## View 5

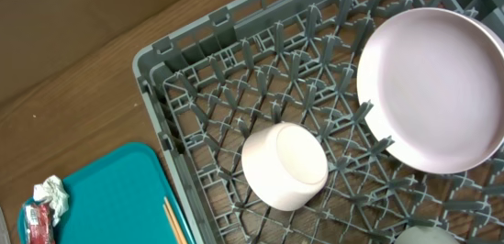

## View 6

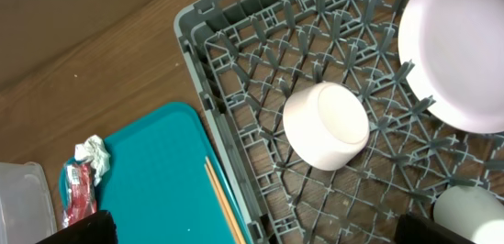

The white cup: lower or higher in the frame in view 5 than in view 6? Lower.
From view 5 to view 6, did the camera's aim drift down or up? Down.
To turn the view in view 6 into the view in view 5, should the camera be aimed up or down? Up.
